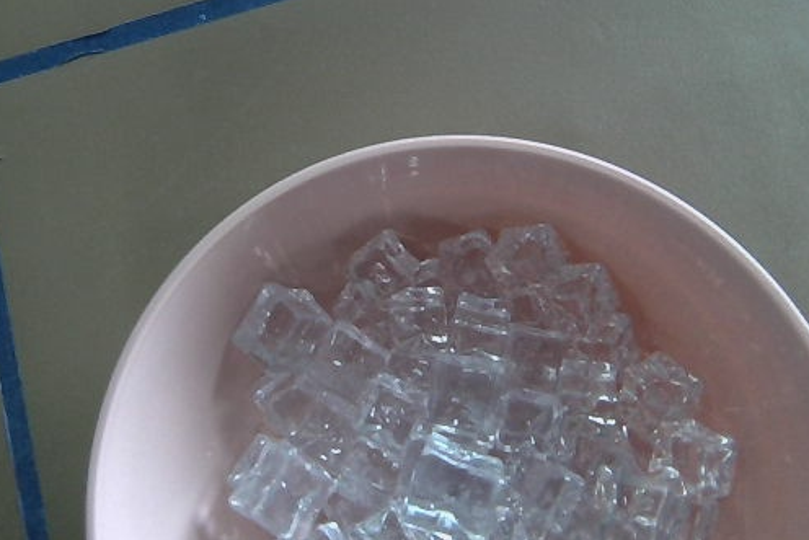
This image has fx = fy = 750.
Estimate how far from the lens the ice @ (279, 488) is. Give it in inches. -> 9.7 inches
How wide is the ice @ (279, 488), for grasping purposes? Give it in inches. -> 0.9 inches
